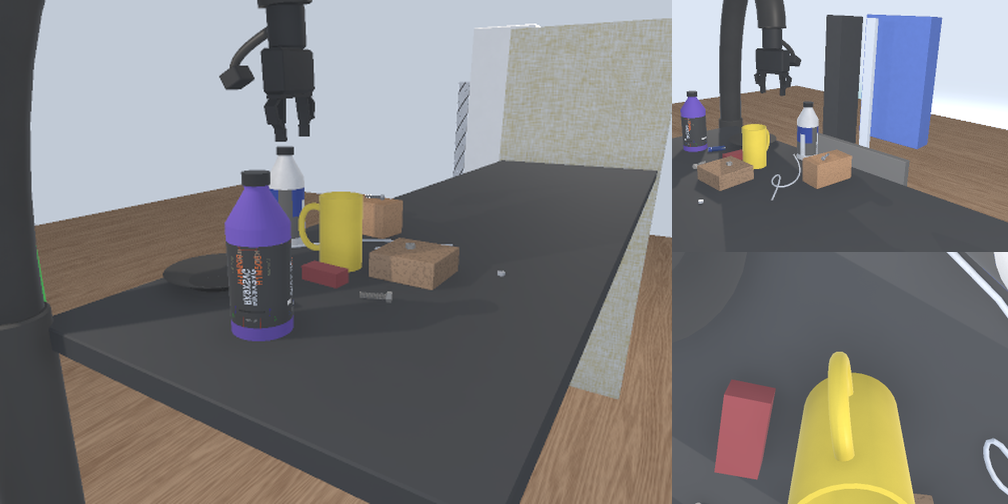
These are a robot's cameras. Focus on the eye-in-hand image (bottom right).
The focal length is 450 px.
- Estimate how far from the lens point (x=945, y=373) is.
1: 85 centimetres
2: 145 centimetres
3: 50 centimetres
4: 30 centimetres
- 4
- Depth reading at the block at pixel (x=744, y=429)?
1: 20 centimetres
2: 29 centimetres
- 2
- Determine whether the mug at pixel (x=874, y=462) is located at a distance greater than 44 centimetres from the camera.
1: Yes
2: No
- 2
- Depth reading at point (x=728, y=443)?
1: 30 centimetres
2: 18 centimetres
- 1
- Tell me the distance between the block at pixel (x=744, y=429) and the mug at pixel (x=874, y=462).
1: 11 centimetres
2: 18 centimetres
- 1
